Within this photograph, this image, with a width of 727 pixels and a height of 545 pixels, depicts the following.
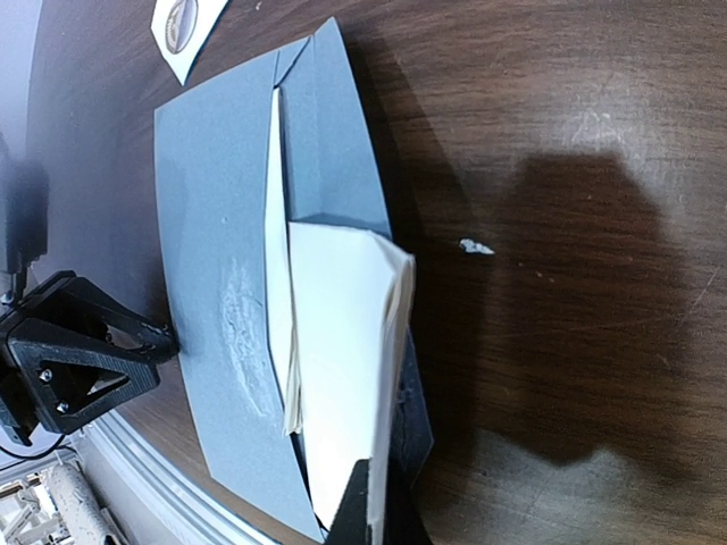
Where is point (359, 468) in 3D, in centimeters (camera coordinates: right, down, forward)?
(-0.2, 4.7, 8.3)

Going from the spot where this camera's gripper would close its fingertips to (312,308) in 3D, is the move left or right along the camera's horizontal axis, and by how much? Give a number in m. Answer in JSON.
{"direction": "left", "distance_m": 0.019}

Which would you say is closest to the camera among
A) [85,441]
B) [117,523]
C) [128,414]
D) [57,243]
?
[128,414]

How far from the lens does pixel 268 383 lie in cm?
14.8

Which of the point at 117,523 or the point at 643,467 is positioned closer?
the point at 643,467

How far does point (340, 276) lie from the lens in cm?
10.3

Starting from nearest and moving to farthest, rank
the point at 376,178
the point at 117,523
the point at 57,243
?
the point at 376,178, the point at 57,243, the point at 117,523

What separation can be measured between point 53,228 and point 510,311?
18.87 inches

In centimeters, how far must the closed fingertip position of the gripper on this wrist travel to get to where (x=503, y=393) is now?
4.2

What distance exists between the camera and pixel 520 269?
9.3 cm

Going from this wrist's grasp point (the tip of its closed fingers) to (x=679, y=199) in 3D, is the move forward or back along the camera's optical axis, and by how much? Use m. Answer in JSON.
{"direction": "back", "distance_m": 0.024}

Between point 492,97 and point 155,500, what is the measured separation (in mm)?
426

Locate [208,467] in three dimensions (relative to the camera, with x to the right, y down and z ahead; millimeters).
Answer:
(-100, 122, 204)

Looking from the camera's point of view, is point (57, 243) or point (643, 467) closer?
point (643, 467)

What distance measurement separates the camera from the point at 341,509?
0.068 m

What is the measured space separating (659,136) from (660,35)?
2.6 cm

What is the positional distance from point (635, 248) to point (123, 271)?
10.73 inches

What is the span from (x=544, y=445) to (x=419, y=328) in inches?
2.03

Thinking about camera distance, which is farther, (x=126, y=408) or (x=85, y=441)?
(x=85, y=441)

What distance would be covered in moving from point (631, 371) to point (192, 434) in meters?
0.234

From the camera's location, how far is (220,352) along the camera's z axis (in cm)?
16.4

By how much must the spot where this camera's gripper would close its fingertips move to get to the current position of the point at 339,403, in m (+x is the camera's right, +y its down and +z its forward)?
(-0.011, -0.014, 0.019)

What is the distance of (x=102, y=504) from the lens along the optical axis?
0.569m

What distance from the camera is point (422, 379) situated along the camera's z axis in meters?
0.114

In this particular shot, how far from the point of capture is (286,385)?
141 mm

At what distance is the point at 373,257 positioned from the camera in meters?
0.090

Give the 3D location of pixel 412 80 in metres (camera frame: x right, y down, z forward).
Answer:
(0.012, -0.053, 0.099)
